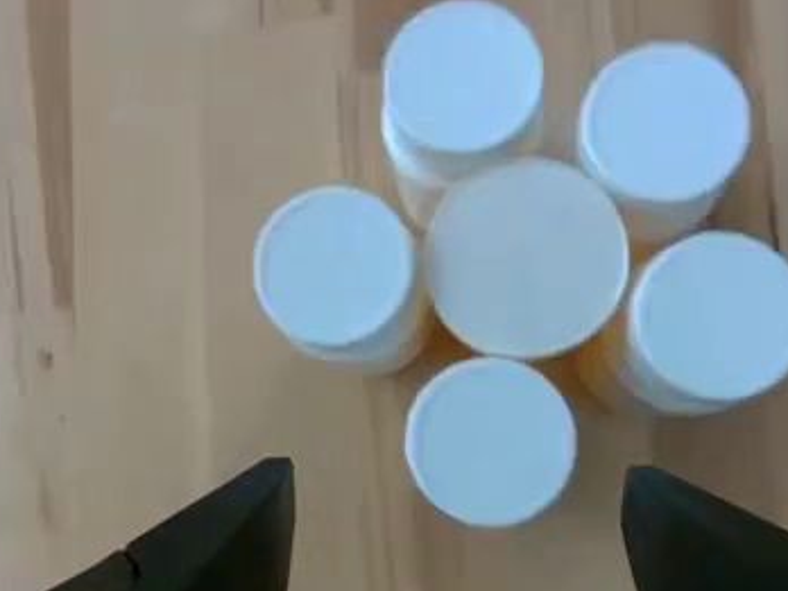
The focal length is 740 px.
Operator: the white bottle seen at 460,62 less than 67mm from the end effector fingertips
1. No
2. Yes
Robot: 1
